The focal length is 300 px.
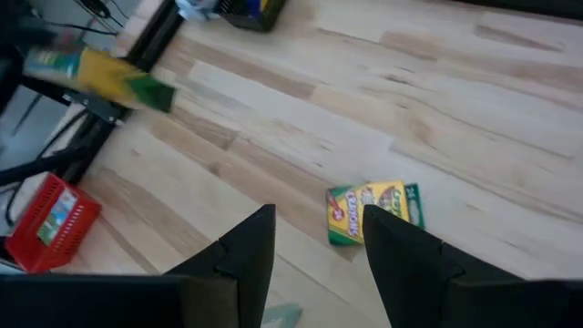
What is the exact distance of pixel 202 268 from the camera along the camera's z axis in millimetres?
62

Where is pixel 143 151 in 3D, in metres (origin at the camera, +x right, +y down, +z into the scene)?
(-0.286, -0.027, 0.570)

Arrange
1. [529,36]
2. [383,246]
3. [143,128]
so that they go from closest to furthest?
[383,246] → [529,36] → [143,128]

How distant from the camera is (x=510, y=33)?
1.290ft

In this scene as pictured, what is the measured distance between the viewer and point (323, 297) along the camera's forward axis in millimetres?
377

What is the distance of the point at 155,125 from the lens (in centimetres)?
58.1

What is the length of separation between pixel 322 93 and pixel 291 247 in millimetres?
240

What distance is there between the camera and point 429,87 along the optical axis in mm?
410

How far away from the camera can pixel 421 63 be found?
426mm

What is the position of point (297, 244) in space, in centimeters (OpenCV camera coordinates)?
(0.8, 10.9, 41.0)

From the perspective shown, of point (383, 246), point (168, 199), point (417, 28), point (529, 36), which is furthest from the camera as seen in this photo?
point (168, 199)

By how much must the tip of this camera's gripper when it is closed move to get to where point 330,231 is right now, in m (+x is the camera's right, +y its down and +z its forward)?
(0.038, 0.065, 0.263)

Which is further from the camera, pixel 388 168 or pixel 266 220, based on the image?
pixel 388 168

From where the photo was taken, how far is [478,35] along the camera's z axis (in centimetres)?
40.8

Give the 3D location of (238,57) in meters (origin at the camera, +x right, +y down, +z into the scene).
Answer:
(-0.100, -0.202, 0.557)

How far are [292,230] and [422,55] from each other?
1.030 ft

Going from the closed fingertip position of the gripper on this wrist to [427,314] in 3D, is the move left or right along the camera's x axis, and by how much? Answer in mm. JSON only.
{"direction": "right", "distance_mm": 20}

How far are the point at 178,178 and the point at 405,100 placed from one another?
0.391 meters

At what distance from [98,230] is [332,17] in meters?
0.571

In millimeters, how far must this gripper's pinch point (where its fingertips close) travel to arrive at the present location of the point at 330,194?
281

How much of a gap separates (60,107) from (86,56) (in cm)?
246.0

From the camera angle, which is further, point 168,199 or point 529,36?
point 168,199

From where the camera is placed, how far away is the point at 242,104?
519mm

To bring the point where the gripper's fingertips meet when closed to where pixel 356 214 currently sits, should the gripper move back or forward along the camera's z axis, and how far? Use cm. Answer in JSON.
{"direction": "forward", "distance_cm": 25.7}

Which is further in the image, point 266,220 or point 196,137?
point 196,137

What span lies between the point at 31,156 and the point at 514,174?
2.773 m

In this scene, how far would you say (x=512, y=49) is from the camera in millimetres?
386
